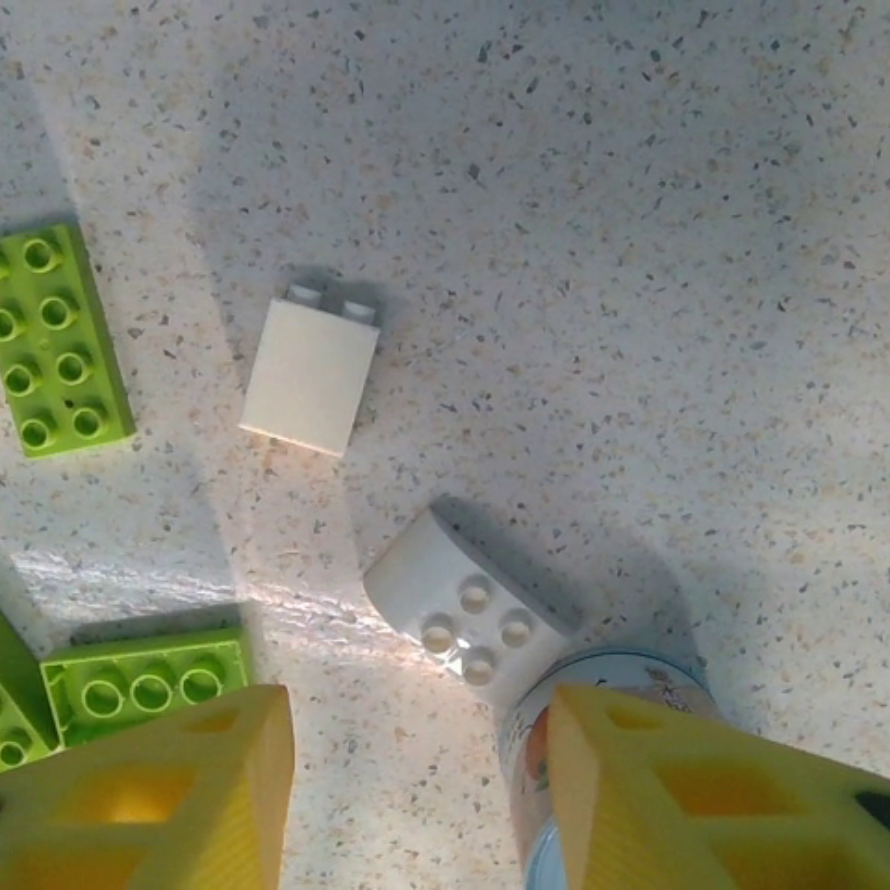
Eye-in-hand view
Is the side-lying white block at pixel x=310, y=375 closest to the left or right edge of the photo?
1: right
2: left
2: left

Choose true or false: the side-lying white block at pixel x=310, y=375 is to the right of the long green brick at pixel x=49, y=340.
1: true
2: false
1: true

